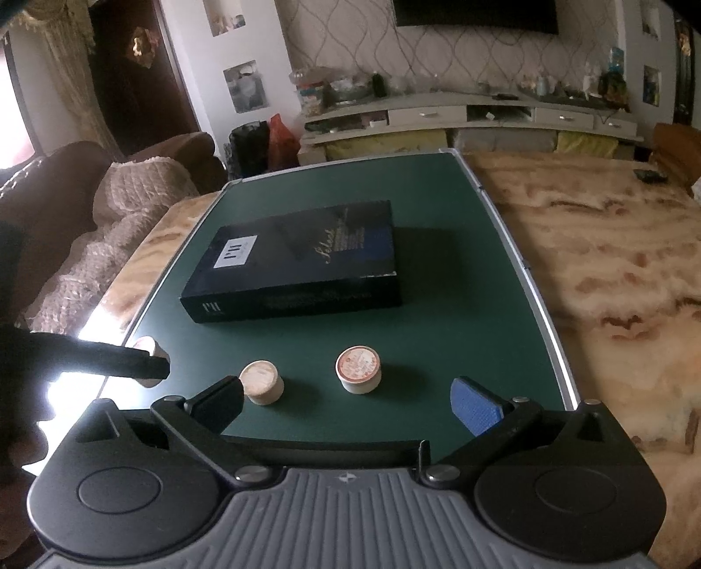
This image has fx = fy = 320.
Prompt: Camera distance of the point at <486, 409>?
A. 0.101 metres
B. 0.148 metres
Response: A. 0.101 metres

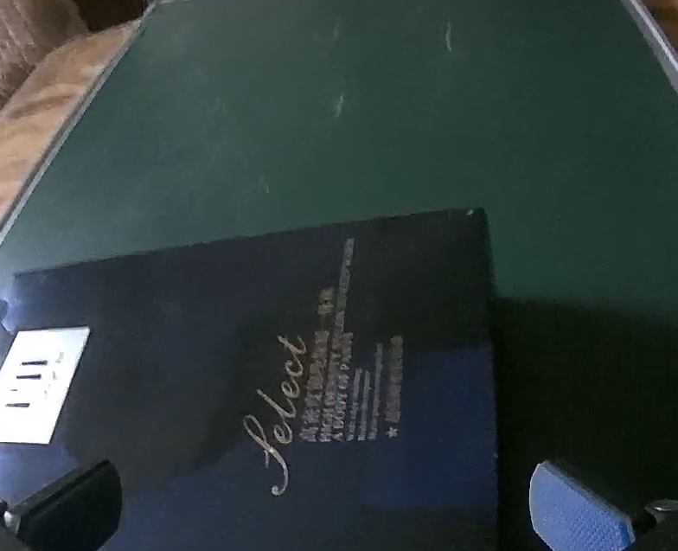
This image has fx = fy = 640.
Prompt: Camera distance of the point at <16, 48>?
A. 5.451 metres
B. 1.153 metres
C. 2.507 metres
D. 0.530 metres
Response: B. 1.153 metres

